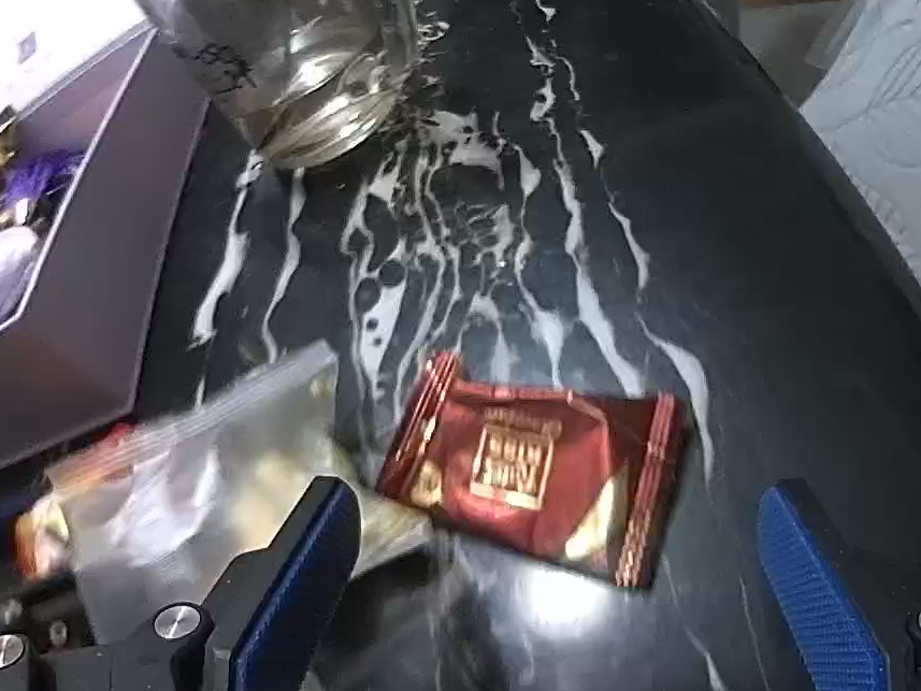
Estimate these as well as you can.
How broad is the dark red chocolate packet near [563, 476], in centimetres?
About 3.6 centimetres across.

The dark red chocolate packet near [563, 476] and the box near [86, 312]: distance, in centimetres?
Somewhere around 17.8 centimetres.

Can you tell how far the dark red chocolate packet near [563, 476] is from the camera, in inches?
5.4 inches, roughly.

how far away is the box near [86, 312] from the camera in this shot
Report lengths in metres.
I'd estimate 0.190 metres.

